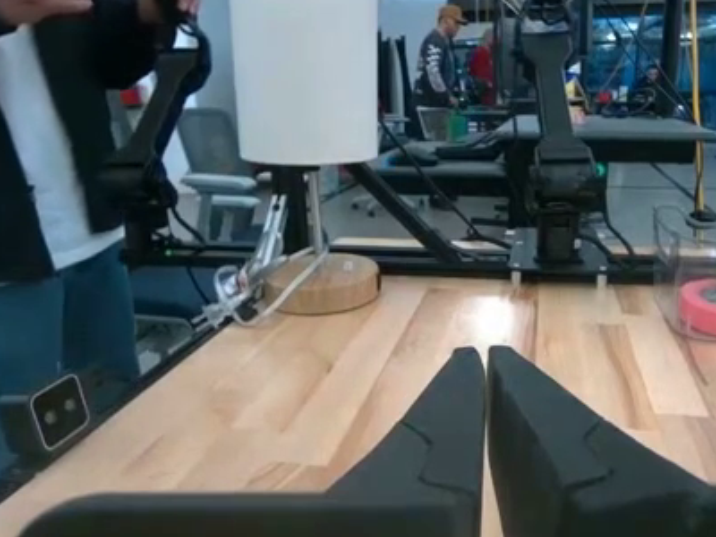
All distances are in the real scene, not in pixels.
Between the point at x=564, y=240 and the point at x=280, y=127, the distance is 38.0 centimetres.
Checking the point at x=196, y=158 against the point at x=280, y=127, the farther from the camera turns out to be the point at x=196, y=158.
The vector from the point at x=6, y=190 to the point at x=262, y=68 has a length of 36.7 centimetres.
